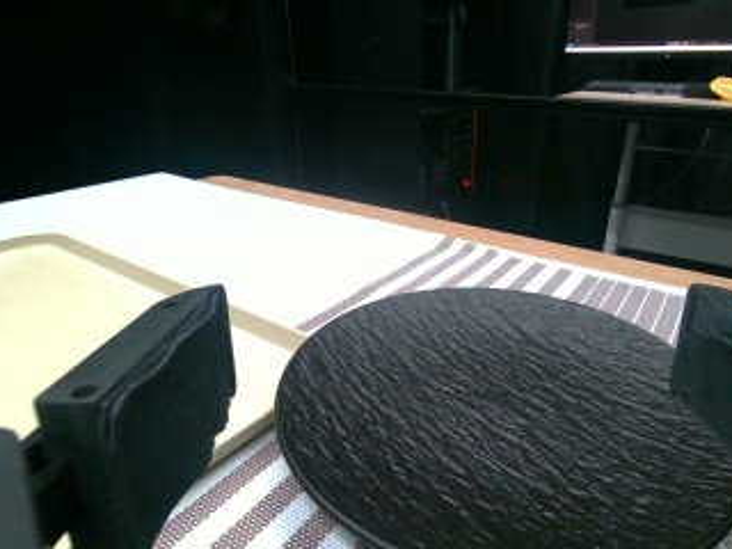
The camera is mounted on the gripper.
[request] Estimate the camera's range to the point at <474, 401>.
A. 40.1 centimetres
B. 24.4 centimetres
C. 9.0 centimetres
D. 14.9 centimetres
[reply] B
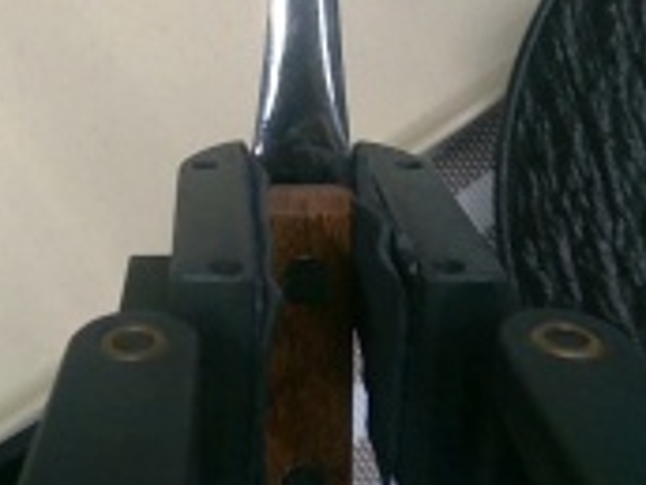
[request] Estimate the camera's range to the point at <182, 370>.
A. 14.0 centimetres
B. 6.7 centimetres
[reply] B
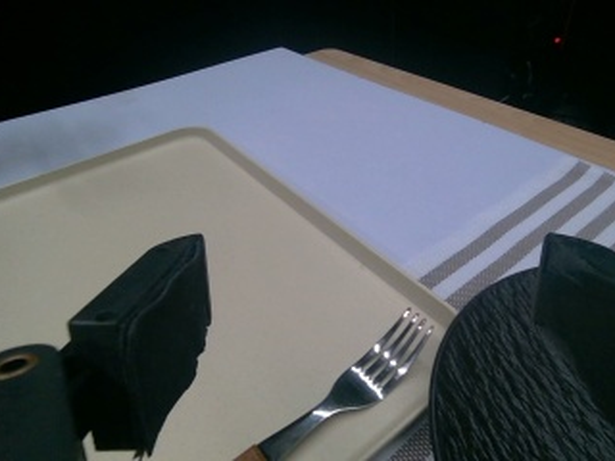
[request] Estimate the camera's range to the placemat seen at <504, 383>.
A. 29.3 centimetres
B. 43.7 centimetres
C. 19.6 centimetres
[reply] C
